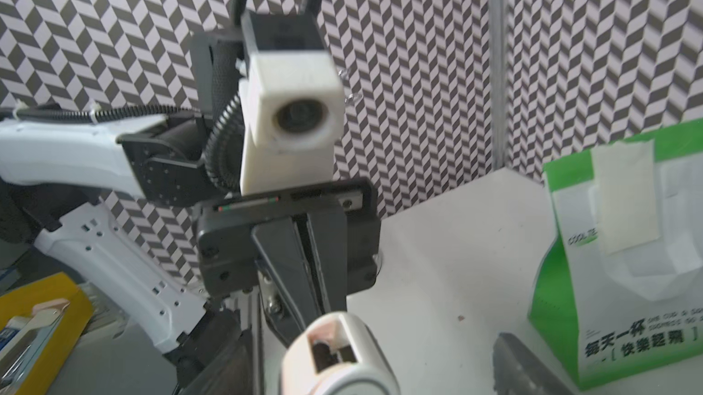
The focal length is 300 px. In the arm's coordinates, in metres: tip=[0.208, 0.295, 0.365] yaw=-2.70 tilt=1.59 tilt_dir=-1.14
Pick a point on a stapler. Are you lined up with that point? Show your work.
Stapler: pixel (341, 380)
Going straight down, the gripper lands at: (355, 353)
Offset right in the picture ~ 0.000 m
Offset up in the picture ~ -0.017 m
Picture right, in the arm's axes = (cos(yaw), sin(yaw)) = (cos(-2.70), sin(-2.70)) = (-0.904, -0.427)
Picture up, in the arm's axes = (-sin(yaw), cos(yaw)) = (0.427, -0.904)
Move = offset right * picture right + offset up * picture up = 0.000 * (-0.904, -0.427) + (-0.017) * (0.427, -0.904) = (-0.007, 0.015) m
Target = tip + move = (0.208, 0.295) + (-0.007, 0.015) = (0.201, 0.310) m
Distance to move = sqrt((-0.007)**2 + 0.015**2) = 0.017 m
Lined up (within 0.02 m)? 0.017 < 0.02, so yes
